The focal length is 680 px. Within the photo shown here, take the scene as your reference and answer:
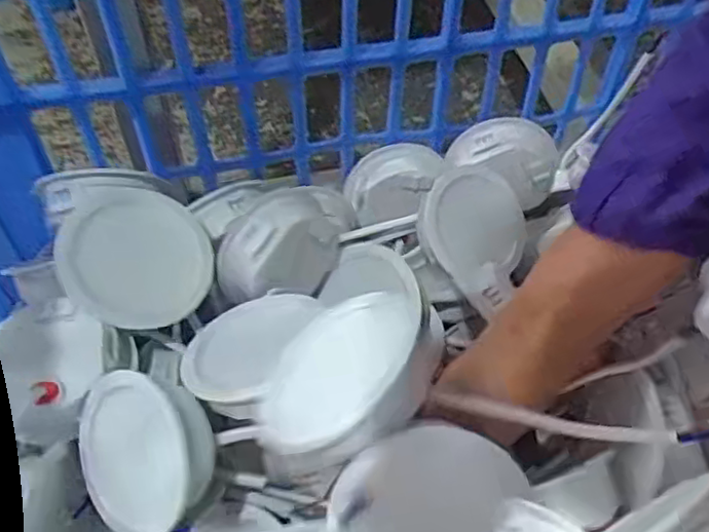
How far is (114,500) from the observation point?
0.993ft

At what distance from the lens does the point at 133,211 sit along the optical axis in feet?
1.11

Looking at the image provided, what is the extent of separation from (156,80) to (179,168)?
59 mm

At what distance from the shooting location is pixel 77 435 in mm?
318

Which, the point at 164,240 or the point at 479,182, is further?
the point at 479,182

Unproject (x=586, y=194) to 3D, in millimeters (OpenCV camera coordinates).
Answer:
(90, -28, 266)

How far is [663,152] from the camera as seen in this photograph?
23.4 cm

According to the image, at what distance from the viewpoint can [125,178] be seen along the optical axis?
35.2 centimetres

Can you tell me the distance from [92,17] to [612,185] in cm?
26.2

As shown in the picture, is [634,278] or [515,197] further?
[515,197]

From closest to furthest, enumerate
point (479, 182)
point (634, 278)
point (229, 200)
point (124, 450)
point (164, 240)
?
point (634, 278), point (124, 450), point (164, 240), point (229, 200), point (479, 182)

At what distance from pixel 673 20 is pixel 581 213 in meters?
0.21

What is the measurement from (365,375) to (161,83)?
0.20 m

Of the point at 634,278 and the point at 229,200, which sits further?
the point at 229,200

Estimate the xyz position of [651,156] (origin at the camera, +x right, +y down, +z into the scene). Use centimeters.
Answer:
(10.4, -3.8, 23.8)

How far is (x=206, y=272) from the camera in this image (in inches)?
13.51

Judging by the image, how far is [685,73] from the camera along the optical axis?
24.2 cm

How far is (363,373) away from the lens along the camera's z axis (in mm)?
256

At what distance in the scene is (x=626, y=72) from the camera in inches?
17.10

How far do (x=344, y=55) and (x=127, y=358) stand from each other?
197 mm

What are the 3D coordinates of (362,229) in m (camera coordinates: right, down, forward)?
(0.005, -0.024, 0.441)

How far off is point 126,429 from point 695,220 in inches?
9.55

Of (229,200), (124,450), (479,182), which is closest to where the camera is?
(124,450)
